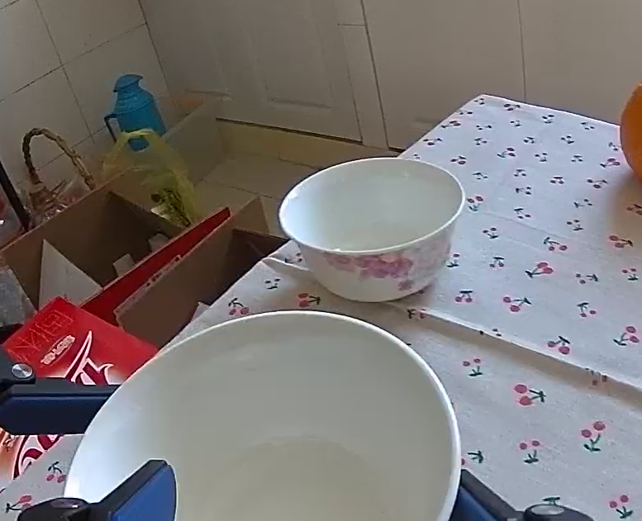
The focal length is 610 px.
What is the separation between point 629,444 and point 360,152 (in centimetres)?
137.4

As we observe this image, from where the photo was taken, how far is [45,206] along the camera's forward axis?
126.3cm

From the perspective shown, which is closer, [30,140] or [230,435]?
[230,435]

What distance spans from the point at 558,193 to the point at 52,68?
162.7cm

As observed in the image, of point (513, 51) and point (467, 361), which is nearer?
point (467, 361)

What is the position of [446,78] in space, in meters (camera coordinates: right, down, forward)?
(0.269, -0.398, 1.273)

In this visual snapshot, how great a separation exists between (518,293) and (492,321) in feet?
0.099

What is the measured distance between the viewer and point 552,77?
43.42 inches

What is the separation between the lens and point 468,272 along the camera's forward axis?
385 millimetres

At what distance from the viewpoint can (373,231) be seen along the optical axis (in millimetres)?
420

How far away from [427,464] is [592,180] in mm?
377

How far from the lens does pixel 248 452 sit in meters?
0.169

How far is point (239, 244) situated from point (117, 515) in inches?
32.18

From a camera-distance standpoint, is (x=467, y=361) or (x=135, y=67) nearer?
(x=467, y=361)

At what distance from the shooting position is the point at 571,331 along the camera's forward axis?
33.0cm

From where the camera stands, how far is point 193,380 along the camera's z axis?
0.170 meters

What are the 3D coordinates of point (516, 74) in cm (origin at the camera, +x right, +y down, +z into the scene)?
(38.9, -37.9, 115.5)

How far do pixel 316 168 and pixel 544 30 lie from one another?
82.1 cm

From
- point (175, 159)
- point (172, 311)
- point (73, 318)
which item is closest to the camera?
point (73, 318)

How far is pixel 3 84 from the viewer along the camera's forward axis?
154.2 cm

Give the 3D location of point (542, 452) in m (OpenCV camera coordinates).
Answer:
(0.107, 0.090, 0.271)

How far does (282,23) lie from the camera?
58.40 inches

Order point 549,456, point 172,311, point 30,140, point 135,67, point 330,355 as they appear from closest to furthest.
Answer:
point 330,355
point 549,456
point 172,311
point 30,140
point 135,67
